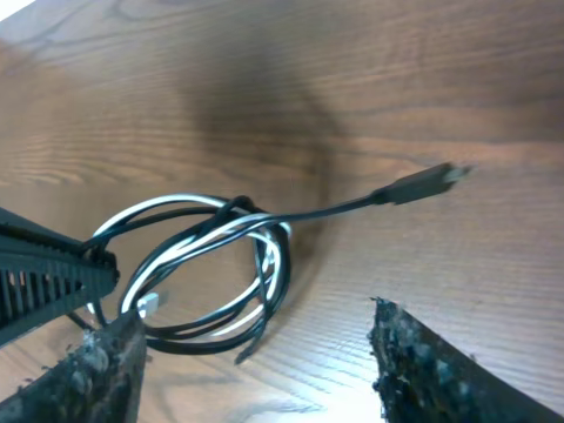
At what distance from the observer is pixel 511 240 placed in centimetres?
25.0

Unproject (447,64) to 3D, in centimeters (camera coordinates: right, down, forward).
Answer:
(11.8, -10.6, 28.4)

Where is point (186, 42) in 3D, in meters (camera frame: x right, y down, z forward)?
(-0.111, -0.195, 0.431)

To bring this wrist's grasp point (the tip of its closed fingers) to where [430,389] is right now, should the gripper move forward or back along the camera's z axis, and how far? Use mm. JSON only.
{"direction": "back", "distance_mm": 26}

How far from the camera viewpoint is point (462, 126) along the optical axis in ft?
0.896

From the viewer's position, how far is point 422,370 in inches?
2.83

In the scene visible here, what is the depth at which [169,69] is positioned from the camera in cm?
43.8

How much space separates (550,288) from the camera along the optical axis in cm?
23.7

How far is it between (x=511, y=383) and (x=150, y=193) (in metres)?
0.362

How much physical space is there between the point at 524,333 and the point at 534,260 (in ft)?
0.144

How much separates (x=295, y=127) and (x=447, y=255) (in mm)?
162

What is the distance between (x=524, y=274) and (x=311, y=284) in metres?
0.142

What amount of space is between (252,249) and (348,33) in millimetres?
204

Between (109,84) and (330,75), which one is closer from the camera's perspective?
(330,75)

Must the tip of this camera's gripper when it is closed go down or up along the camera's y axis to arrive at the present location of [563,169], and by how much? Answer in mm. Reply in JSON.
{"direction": "up", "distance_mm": 60}

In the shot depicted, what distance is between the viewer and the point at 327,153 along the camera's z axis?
0.321 meters

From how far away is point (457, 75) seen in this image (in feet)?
0.918

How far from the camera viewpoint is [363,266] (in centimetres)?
29.3

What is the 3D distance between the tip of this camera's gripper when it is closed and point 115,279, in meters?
0.125

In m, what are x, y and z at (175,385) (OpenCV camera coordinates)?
(-0.105, 0.172, 0.367)

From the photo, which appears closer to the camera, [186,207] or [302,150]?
[302,150]

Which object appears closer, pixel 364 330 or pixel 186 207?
pixel 364 330

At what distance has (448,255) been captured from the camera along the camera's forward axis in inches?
10.47

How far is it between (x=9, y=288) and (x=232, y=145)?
0.244m

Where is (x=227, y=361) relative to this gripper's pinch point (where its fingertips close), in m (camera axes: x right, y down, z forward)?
(-0.041, 0.100, 0.246)

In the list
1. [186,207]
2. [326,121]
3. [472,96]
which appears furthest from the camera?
[186,207]

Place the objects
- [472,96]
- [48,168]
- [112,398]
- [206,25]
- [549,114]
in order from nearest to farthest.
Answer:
1. [112,398]
2. [549,114]
3. [472,96]
4. [206,25]
5. [48,168]
